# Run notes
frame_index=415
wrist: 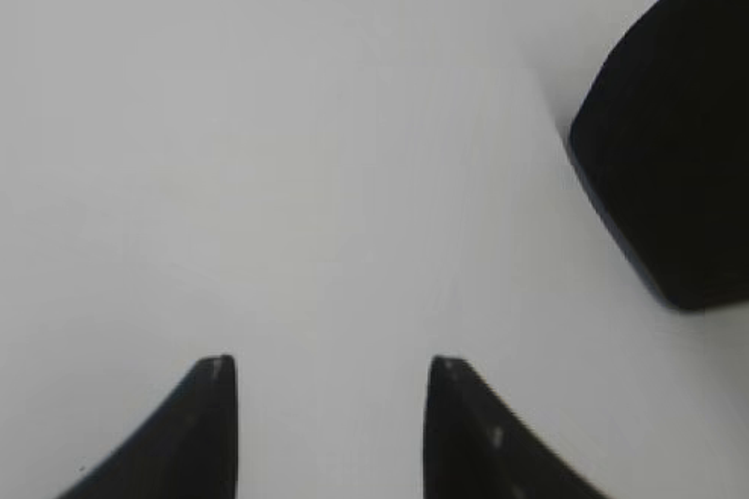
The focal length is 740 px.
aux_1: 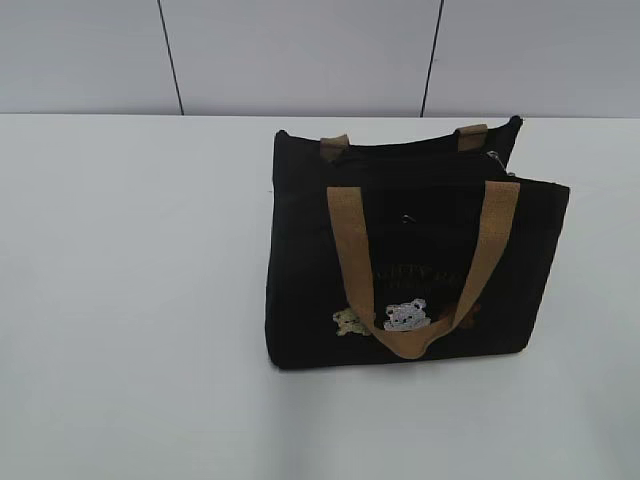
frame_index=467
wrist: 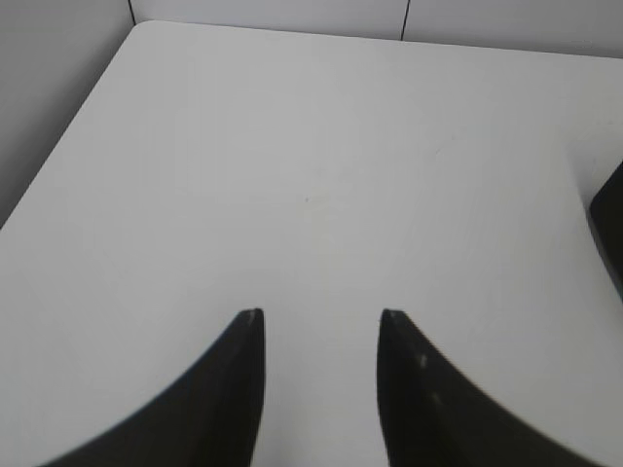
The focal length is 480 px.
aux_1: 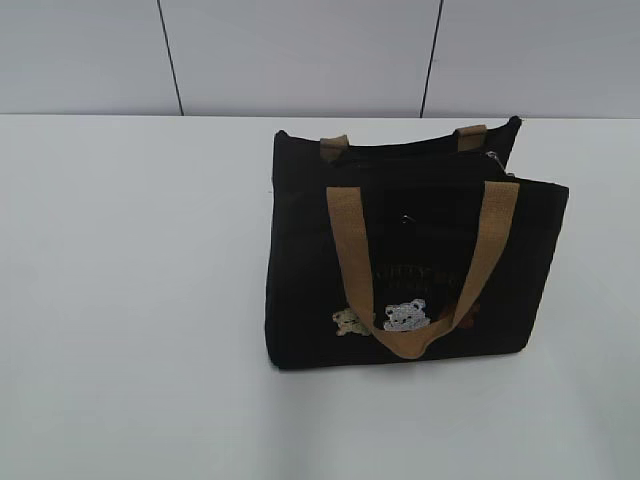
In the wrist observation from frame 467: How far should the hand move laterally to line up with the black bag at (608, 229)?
9.5 in to the right
